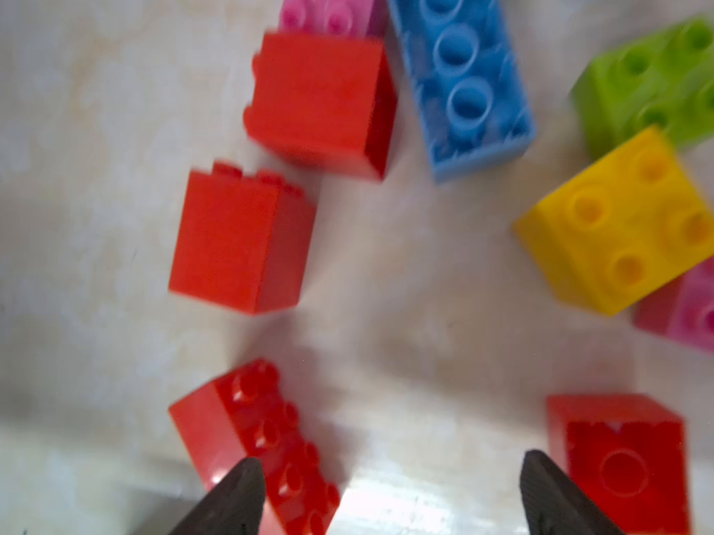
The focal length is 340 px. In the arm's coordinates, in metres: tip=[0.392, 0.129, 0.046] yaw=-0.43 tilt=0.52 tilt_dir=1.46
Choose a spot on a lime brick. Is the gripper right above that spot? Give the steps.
Lime brick: pixel (662, 83)
Going straight down, the gripper lands at: (412, 423)
Gap right in the image ≈ 0.075 m
Gap up in the image ≈ 0.104 m
Image right, in the arm's axes = (cos(yaw), sin(yaw)) = (cos(-0.43), sin(-0.43)) = (0.909, -0.417)
Image up, in the arm's axes = (-sin(yaw), cos(yaw)) = (0.417, 0.909)
Move = gap right × image right + gap up × image up = 0.075 × (0.909, -0.417) + 0.104 × (0.417, 0.909) = (0.112, 0.063) m
Target = tip + move = (0.392, 0.129) + (0.112, 0.063) = (0.504, 0.192) m
Distance to move = √(0.112² + 0.063²) = 0.129 m
Lined up (within 0.02 m)? 0.129 ≥ 0.02, so no
